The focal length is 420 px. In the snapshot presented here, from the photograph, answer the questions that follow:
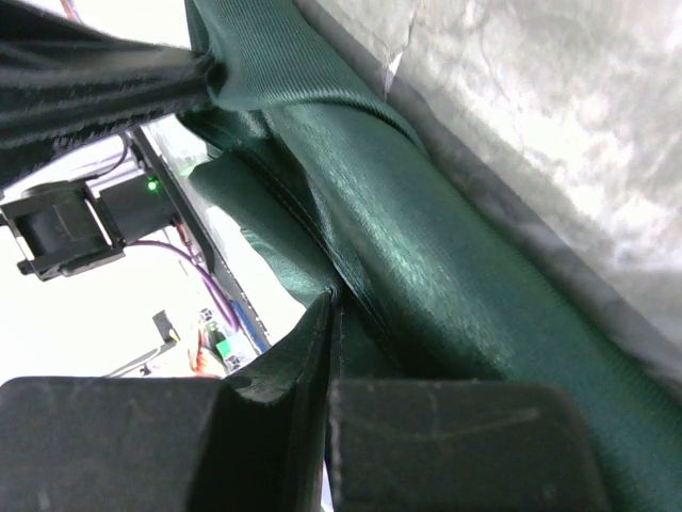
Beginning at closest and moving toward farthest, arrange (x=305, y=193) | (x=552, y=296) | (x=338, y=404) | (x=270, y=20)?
(x=338, y=404) → (x=552, y=296) → (x=270, y=20) → (x=305, y=193)

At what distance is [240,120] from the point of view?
129mm

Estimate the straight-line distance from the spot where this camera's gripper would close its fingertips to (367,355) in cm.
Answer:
6.0

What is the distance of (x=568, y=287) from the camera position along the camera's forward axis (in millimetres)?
69

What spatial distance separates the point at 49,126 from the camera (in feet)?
0.322

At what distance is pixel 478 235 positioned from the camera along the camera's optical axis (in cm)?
7.3

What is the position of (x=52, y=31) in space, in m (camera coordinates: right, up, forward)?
(-0.084, 0.063, 0.117)

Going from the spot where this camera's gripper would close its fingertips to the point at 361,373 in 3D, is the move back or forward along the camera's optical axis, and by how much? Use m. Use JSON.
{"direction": "back", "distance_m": 0.069}

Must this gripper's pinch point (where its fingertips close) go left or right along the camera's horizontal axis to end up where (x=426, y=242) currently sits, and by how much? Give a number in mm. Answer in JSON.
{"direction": "right", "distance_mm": 19}

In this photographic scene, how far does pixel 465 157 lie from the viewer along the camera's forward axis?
7.5cm

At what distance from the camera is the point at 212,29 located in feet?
0.371

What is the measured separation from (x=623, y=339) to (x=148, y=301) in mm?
2703

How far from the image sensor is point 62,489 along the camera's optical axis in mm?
29

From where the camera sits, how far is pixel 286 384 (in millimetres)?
73

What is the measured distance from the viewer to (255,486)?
0.153 feet

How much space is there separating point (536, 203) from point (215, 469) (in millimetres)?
58

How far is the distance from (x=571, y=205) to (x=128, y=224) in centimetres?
45.0

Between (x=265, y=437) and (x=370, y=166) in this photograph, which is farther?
(x=370, y=166)

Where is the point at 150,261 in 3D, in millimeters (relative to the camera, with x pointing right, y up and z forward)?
(-1168, -49, 2455)

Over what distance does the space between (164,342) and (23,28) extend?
257.6 cm

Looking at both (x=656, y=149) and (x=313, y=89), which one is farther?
(x=313, y=89)

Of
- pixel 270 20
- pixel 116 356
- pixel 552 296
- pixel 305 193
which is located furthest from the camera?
pixel 116 356

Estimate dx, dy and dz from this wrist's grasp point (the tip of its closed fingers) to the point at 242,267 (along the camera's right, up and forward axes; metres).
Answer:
(-0.078, 0.008, 0.176)

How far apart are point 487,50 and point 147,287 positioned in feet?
8.840

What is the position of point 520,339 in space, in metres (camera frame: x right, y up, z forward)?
(0.027, -0.014, 0.067)

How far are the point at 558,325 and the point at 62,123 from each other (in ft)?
0.379

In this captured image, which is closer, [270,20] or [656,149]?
[656,149]
